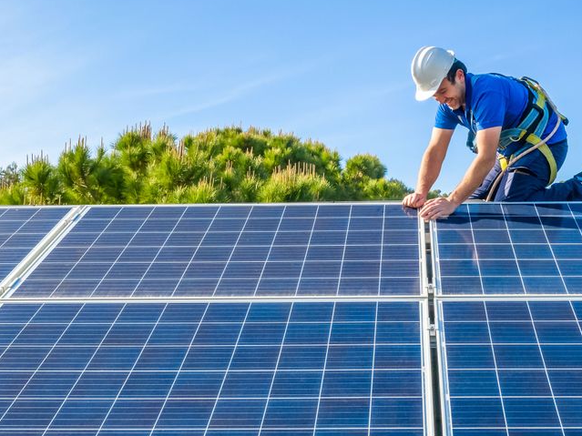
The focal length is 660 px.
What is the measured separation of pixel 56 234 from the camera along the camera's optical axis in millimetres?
6642

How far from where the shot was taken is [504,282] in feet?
16.4

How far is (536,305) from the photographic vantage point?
4687 millimetres

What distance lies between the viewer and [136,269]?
585cm

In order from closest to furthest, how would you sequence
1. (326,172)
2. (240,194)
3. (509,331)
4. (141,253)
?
(509,331)
(141,253)
(240,194)
(326,172)

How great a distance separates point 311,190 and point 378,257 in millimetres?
14924

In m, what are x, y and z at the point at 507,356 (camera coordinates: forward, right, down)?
(4.21, 1.44, 0.92)

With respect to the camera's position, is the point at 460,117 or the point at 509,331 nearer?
the point at 509,331

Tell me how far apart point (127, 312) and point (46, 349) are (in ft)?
1.98

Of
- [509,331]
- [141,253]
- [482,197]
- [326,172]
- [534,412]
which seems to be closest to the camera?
[534,412]

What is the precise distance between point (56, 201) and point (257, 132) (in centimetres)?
1658

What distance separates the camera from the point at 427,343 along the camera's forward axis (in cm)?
440

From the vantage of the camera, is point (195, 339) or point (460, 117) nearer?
point (195, 339)

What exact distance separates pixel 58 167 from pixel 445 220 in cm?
1656

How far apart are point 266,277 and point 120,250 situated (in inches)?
58.8

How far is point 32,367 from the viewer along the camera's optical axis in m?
4.81

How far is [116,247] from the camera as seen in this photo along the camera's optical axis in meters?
6.25

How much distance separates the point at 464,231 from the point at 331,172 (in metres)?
25.6

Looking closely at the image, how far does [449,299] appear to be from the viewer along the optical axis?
15.8 ft

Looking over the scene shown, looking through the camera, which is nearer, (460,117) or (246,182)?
(460,117)

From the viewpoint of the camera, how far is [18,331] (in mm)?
5189

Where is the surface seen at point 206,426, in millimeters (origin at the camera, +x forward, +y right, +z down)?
(4017, -496, 1247)

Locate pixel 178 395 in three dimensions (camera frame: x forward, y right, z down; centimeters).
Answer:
(429, -70, 113)
